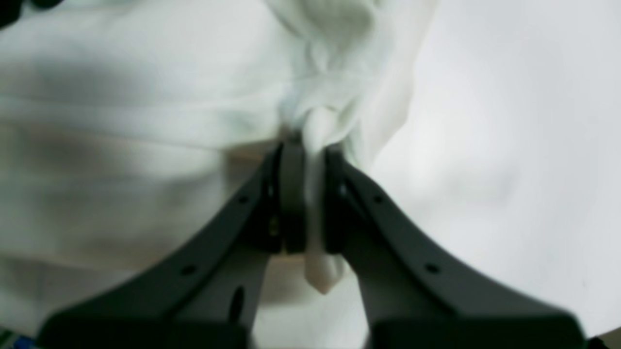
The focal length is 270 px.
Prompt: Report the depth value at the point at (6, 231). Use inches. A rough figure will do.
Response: The depth is 5 inches.

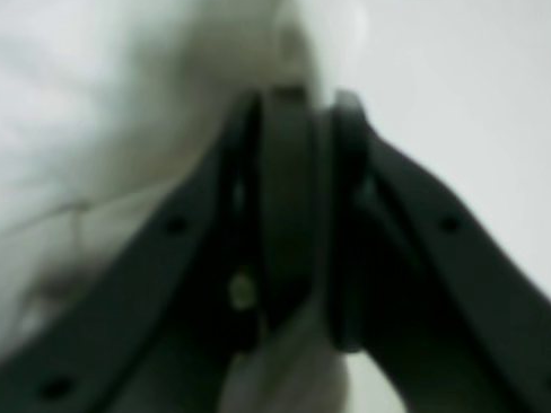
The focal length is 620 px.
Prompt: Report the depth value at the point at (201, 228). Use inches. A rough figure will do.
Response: The depth is 3 inches.

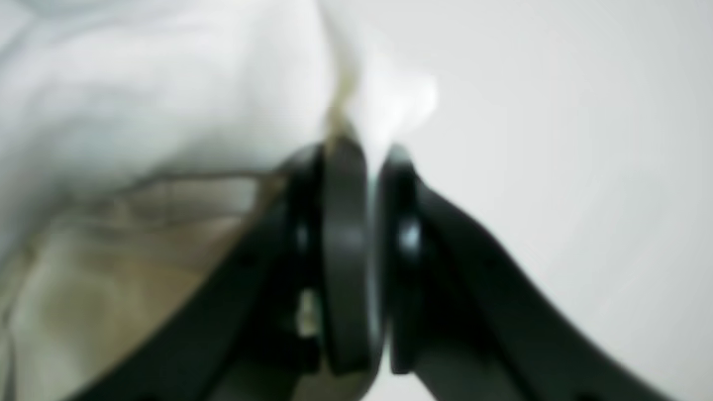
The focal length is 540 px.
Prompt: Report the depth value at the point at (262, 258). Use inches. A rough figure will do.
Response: The depth is 3 inches.

